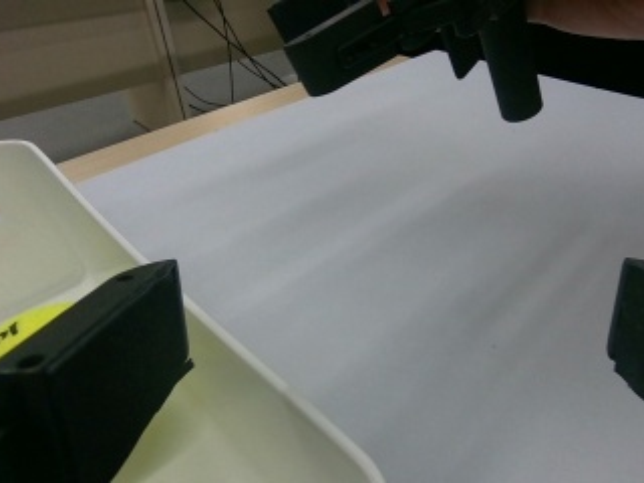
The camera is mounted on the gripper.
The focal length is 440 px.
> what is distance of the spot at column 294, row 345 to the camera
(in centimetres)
around 24.8 centimetres
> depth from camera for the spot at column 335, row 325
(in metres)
around 0.259 metres
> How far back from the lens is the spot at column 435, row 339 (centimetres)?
around 24.5 centimetres
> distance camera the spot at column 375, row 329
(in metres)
around 0.254 metres
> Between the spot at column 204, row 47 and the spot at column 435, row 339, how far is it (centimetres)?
around 119.8 centimetres
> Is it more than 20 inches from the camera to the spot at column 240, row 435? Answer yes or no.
no
